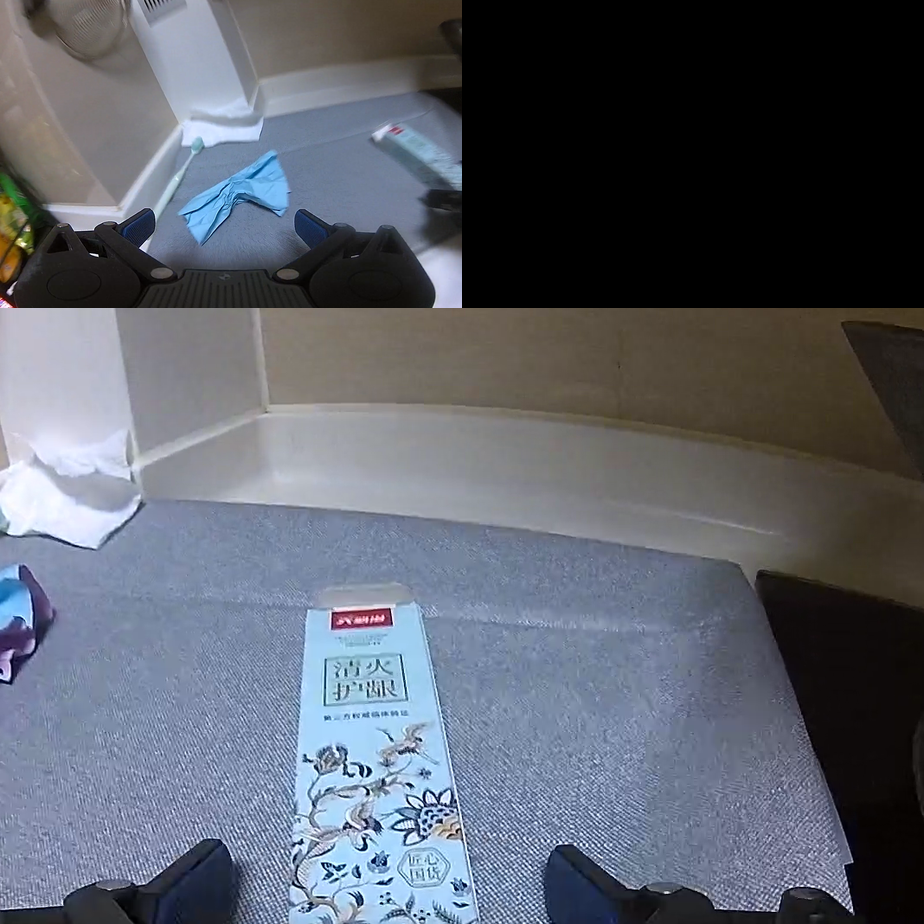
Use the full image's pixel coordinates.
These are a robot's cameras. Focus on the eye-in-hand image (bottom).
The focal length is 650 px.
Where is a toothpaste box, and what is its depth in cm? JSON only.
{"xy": [379, 789], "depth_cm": 14.0}
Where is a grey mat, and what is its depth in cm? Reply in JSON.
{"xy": [613, 686], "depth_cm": 22.0}
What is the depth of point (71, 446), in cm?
38.9
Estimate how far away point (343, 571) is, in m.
0.302
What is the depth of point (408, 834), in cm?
12.9
